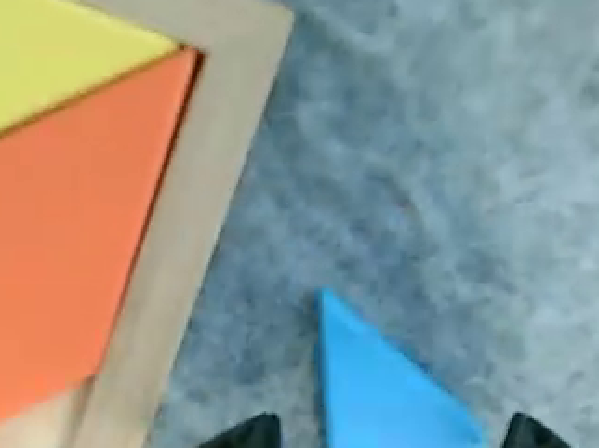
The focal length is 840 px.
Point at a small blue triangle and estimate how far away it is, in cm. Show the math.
Pixel: (384, 430)
Edges: (325, 441), (480, 429)
Size in the image = √((480 - 325)² + (441 - 429)²) = 155 px
Real size ≈ 2.5 cm
Distance from the camera = focal length × real size / size in the image = 840 × 2.5 / 155 = 13.5 cm
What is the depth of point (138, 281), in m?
0.120
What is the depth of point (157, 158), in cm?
11.7
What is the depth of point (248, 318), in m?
0.130
